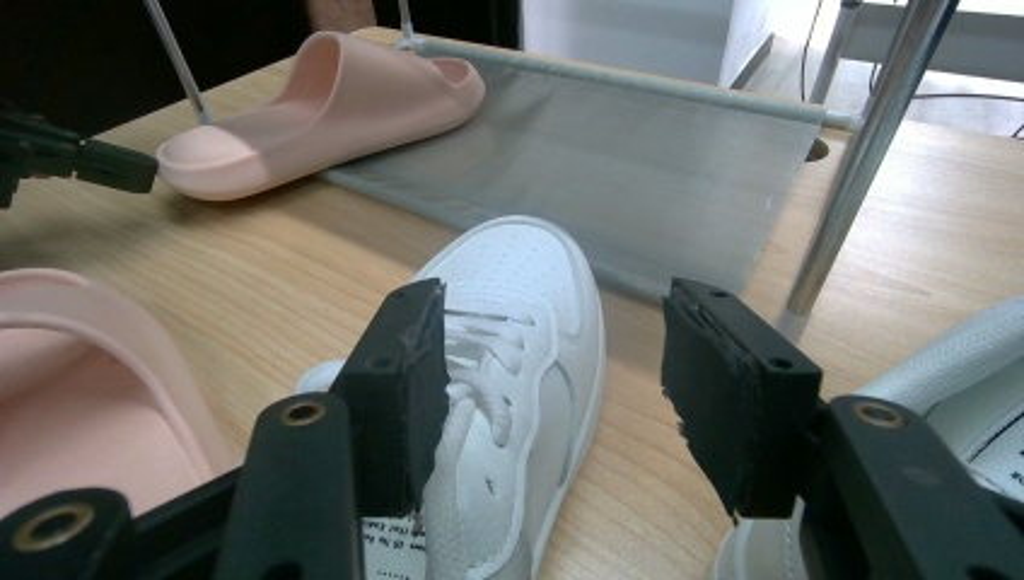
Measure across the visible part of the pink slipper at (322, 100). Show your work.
Actual size ≈ 23.6 cm
Edges: (158, 154), (455, 58)
Apparent size = √((455 - 158)² + (154 - 58)²) = 312 px
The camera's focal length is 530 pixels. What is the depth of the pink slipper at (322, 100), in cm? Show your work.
Depth = focal length × actual size / apparent size = 530 × 23.6 / 312 = 40.1 cm
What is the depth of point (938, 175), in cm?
35.5
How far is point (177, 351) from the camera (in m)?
0.279
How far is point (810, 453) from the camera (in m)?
0.071
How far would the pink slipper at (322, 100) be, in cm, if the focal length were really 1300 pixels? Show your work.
Depth = focal length × actual size / apparent size = 1300 × 23.6 / 312 = 98.3 cm
